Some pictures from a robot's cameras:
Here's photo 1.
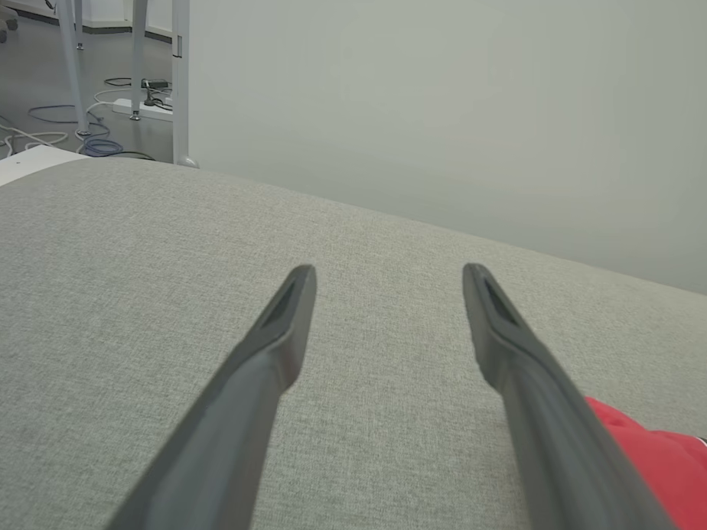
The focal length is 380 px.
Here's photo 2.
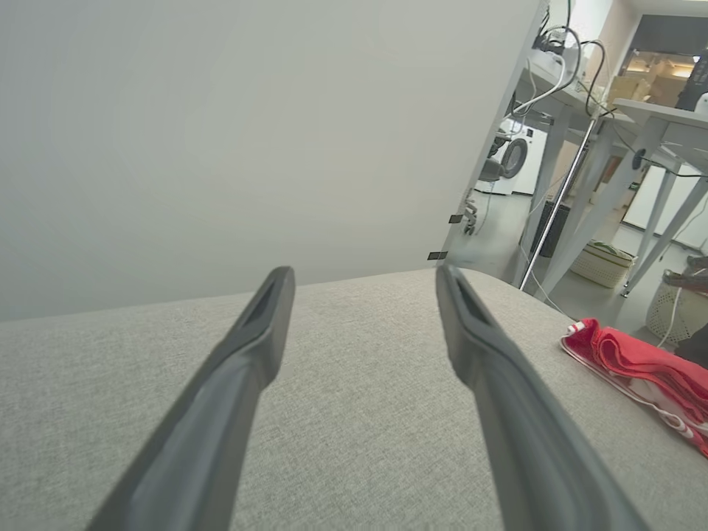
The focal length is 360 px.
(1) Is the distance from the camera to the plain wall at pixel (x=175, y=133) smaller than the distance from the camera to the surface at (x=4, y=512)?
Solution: nope
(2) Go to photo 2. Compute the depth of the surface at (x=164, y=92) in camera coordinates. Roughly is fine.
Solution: roughly 397mm
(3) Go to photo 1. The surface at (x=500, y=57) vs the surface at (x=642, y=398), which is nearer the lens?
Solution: the surface at (x=642, y=398)
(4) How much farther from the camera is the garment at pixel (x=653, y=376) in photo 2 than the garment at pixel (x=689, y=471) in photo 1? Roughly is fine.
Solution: 138mm
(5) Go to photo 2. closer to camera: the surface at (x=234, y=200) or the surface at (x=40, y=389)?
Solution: the surface at (x=40, y=389)
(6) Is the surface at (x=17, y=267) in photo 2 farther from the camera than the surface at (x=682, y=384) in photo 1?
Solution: yep
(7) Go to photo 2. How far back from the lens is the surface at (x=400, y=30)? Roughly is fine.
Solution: roughly 507mm
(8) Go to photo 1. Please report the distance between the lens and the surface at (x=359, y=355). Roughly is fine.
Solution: roughly 265mm
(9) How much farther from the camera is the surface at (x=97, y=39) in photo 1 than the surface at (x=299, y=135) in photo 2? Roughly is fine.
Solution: 1895mm
